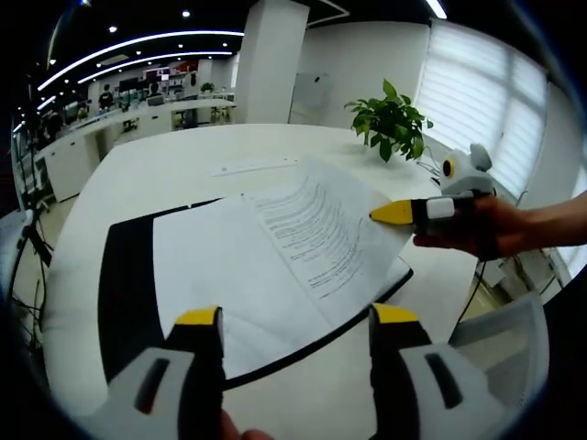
In this picture, how far from the camera is the green plant at <394, 124>? A rough figure will do. Spell it out. -> Six hundred sixty-six millimetres
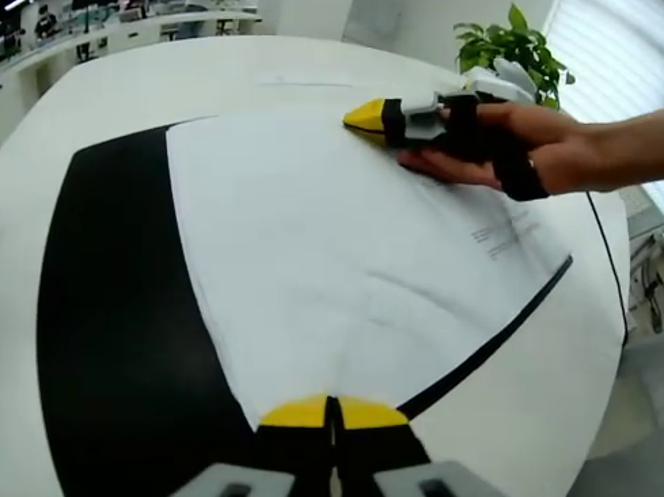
In this picture, how far from the camera is the blank page at <327, 238>? A rough figure will do. Spell it out. -> One hundred eighty millimetres
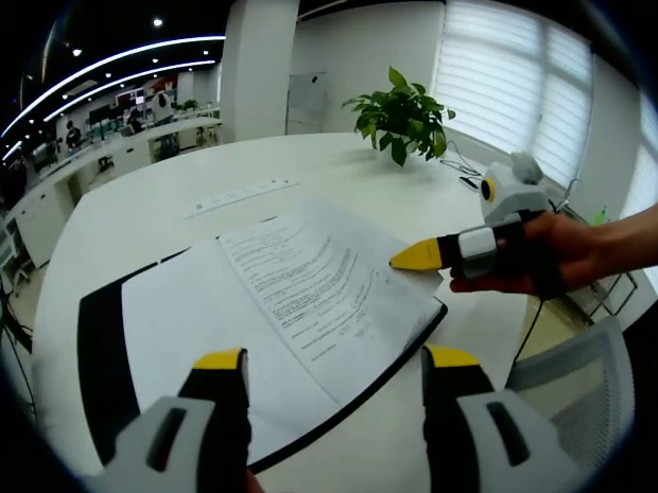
In this picture, how far from the camera is the potted plant at <400, 116>? A rough figure will do. Spell it out. -> Six hundred fifty-two millimetres
